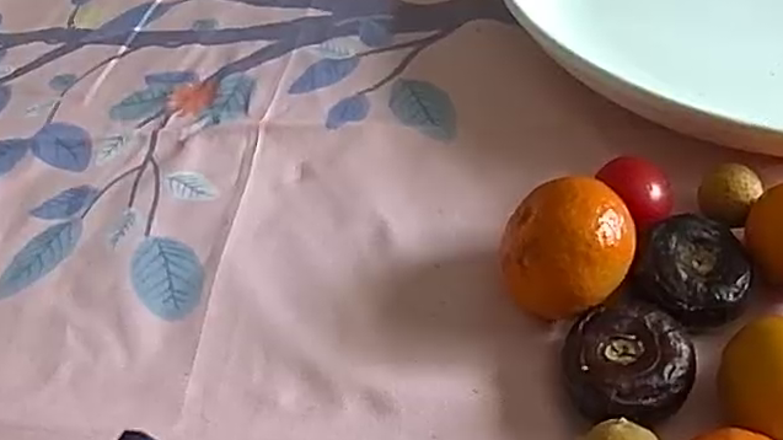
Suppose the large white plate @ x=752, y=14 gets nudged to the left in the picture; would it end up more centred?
Yes.
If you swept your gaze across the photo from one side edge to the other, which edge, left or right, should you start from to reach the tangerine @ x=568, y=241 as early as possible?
Right.
